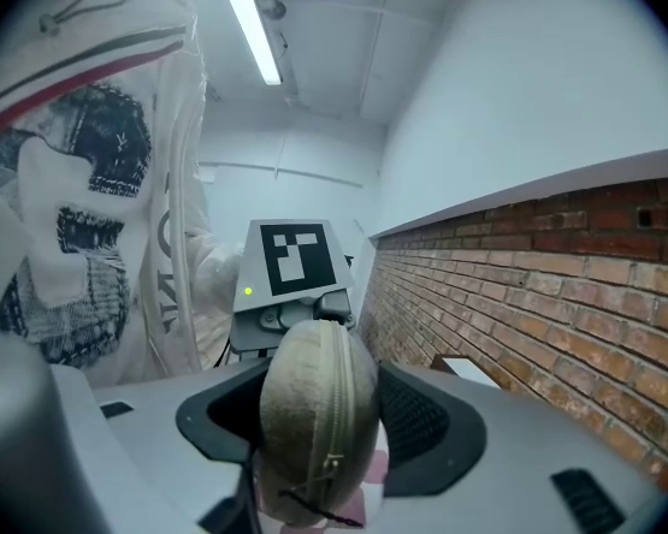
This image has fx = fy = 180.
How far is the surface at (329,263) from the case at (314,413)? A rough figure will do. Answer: My estimate is 10cm.
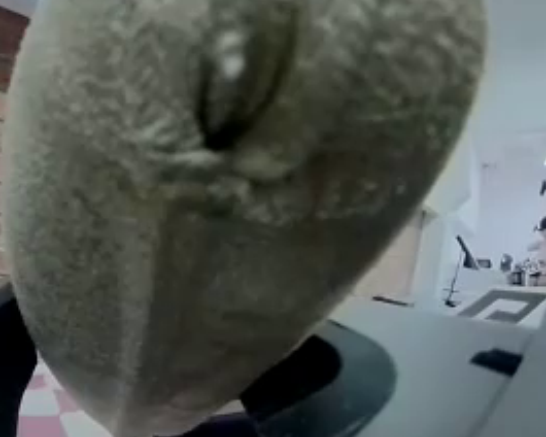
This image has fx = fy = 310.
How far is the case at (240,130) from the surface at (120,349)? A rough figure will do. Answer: My estimate is 6cm.
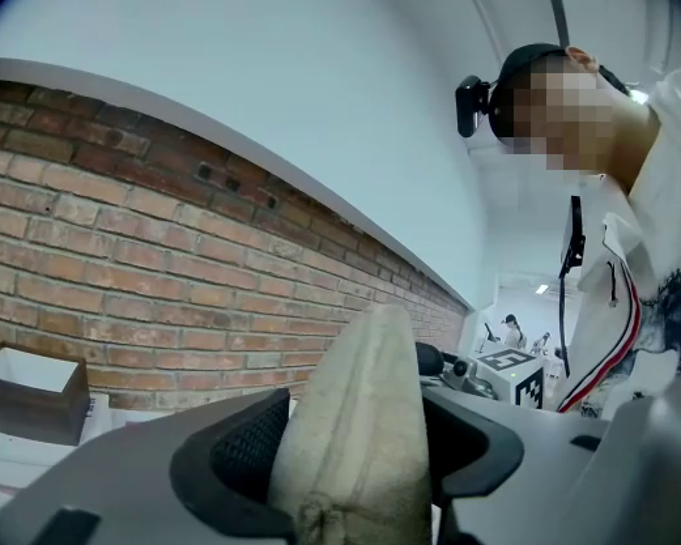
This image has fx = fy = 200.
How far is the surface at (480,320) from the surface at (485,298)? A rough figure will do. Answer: My estimate is 31cm.
